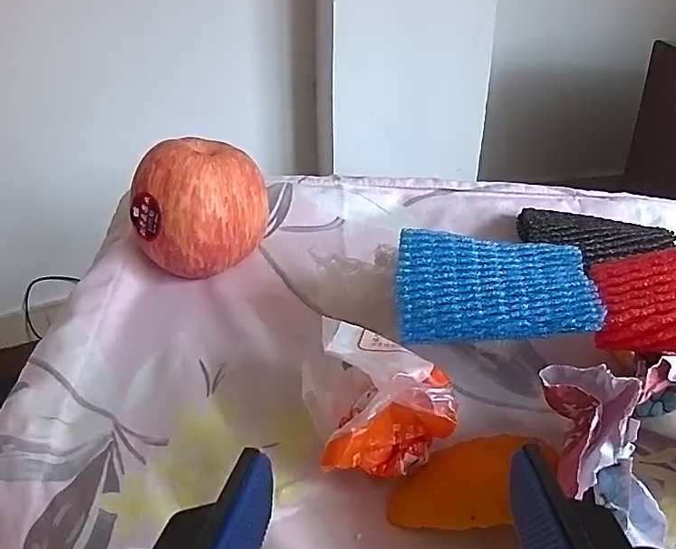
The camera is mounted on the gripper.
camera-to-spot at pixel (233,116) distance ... 915 mm.
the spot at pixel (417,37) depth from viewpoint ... 811 mm.
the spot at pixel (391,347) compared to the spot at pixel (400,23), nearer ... The spot at pixel (391,347).
